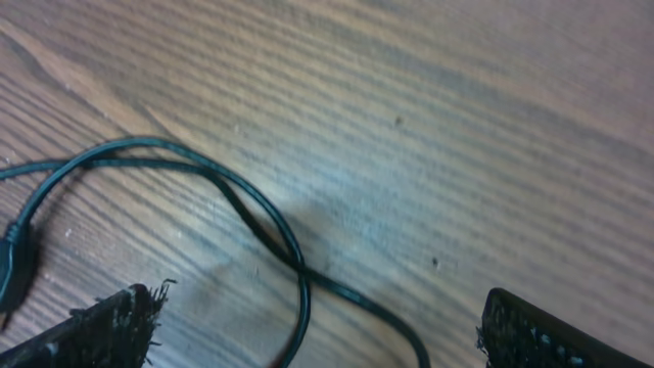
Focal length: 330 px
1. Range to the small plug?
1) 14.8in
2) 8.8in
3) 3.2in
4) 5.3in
4
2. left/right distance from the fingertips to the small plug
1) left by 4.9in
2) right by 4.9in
1
